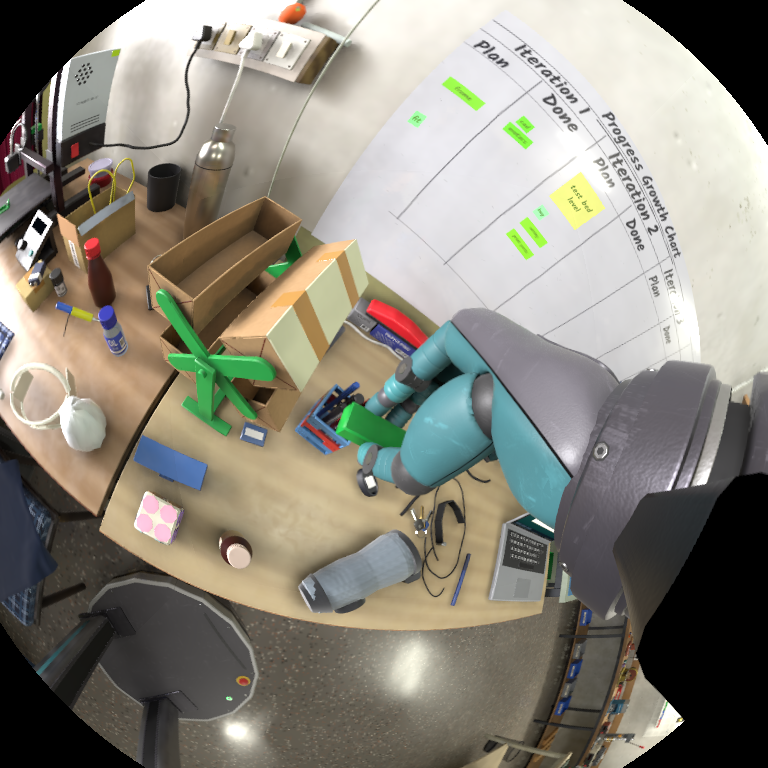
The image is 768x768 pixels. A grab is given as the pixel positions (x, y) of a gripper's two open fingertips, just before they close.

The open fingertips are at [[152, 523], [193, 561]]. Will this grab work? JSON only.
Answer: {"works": false, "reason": "finger_hits_object"}

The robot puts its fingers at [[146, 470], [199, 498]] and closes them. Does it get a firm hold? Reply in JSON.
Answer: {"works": false, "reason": "misses"}

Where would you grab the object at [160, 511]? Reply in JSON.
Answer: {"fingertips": [[137, 504], [185, 529]]}

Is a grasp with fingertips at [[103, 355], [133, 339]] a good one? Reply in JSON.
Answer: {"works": true}

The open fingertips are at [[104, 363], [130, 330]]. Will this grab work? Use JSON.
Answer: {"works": false, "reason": "blocked"}

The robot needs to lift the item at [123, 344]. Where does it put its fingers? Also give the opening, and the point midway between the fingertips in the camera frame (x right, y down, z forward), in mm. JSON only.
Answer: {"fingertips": [[99, 350], [136, 342]], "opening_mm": 70, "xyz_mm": [-416, -58, 277]}

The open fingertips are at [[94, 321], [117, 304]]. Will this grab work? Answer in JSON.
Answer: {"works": false, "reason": "slips"}

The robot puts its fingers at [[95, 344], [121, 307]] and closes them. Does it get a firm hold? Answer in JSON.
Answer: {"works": true}

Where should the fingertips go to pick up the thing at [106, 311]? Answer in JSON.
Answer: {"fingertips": [[98, 333], [122, 318]]}

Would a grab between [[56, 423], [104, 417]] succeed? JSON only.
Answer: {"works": true}

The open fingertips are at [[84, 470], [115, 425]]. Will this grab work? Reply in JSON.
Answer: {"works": false, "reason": "misses"}

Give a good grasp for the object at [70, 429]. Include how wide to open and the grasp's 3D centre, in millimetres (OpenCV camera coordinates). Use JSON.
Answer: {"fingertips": [[63, 443], [95, 401]], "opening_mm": 78, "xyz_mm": [-400, 50, 191]}

